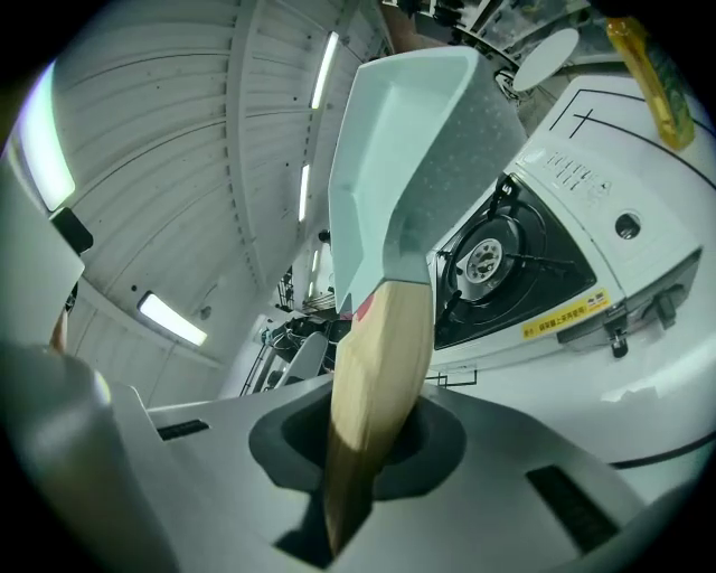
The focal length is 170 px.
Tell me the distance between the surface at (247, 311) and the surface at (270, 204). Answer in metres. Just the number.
2.517
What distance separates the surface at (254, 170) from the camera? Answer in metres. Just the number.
2.073
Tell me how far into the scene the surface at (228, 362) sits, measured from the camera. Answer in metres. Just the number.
3.034
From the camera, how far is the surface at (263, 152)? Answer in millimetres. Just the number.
2035
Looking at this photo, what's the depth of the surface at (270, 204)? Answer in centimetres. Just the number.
292.9
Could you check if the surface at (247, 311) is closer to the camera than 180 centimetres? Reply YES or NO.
NO.
